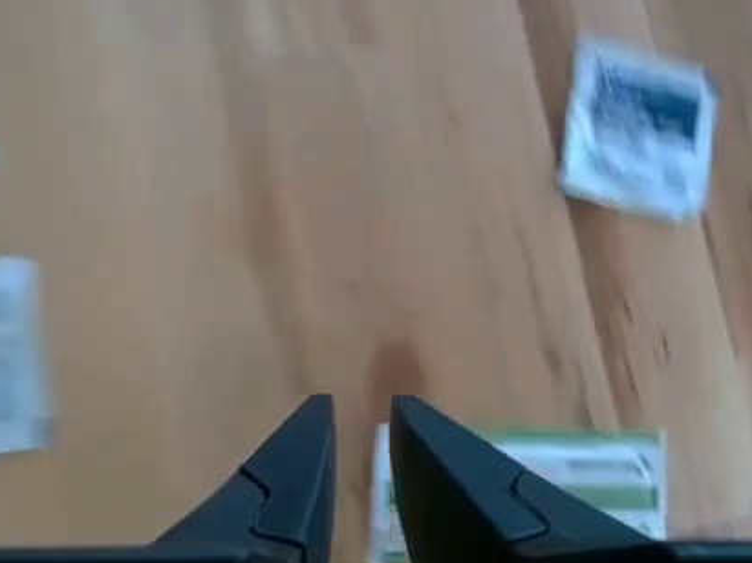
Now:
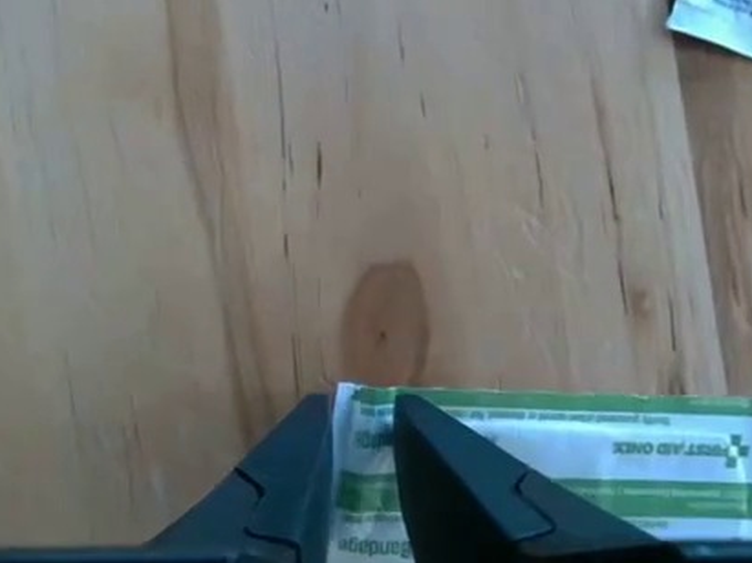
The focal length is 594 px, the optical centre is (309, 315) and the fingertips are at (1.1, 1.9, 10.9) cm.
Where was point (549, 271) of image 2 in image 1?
[497, 343]
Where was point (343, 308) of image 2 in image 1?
[367, 372]
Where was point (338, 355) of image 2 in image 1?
[367, 405]
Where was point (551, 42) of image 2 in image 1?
[489, 201]
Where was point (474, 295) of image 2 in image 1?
[452, 361]
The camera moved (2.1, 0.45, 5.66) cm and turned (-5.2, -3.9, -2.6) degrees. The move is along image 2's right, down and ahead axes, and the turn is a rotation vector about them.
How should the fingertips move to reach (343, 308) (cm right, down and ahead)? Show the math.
Same point in image 1: (367, 372)
Lens distortion: small
Without the rotation = (367, 372) rotated by (5.2, 3.9, 2.6) degrees = (406, 322)
Parallax in x = 406 - 343 = 63 px
Pixels from centre = 406 - 309 = 97 px
Depth = (focal length * move right - pixels from centre * move ahead) / parallax = (594 * 2.1 - 97 * 5.66) / 63 = (1247.4 - 549.02) / 63 = 698.38 / 63 = 11.1 cm
Right of the camera = (x - centre x) * depth / focal length = (343 - 309) * 11.1 / 594 = 0.6 cm
Down from the camera = (y - centre y) * depth / focal length = (308 - 315) * 11.1 / 594 = -0.1 cm
Offset = (right, down, depth) - fingertips = (0.6, -0.1, 11.1) - (1.1, 1.9, 10.9) = (-0.5, -2.0, 0.2) cm
If I closed now, would that point be between the fingertips? no
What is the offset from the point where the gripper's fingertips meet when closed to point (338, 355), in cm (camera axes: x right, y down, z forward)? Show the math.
Same point in image 1: (367, 405)
Lens distortion: small
Without the rotation = (367, 405) rotated by (5.2, 3.9, 2.6) degrees = (404, 354)
Parallax in x = 404 - 338 = 66 px
Pixels from centre = 404 - 309 = 95 px
Depth = (focal length * move right - pixels from centre * move ahead) / parallax = (594 * 2.1 - 95 * 5.66) / 66 = (1247.4 - 537.7) / 66 = 709.7 / 66 = 10.8 cm
Right of the camera = (x - centre x) * depth / focal length = (338 - 309) * 10.8 / 594 = 0.5 cm
Down from the camera = (y - centre y) * depth / focal length = (355 - 315) * 10.8 / 594 = 0.7 cm
Offset = (right, down, depth) - fingertips = (0.5, 0.7, 10.8) - (1.1, 1.9, 10.9) = (-0.6, -1.2, -0.1) cm
If I closed now, would that point be between the fingertips? maybe
